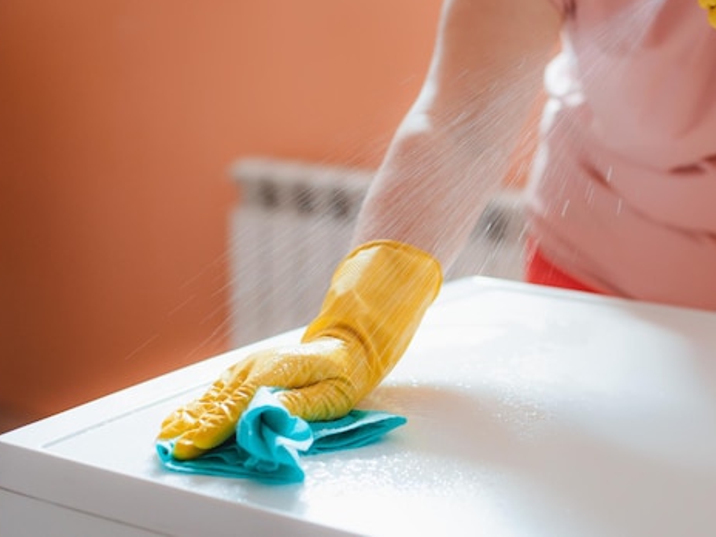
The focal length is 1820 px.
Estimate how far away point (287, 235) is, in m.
3.207
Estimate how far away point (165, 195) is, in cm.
350.6
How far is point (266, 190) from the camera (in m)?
3.211
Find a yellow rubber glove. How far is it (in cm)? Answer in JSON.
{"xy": [323, 349], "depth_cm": 142.7}
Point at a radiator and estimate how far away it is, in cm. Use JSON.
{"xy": [317, 239], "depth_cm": 314.9}
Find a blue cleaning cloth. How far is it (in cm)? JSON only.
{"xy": [280, 440], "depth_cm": 128.3}
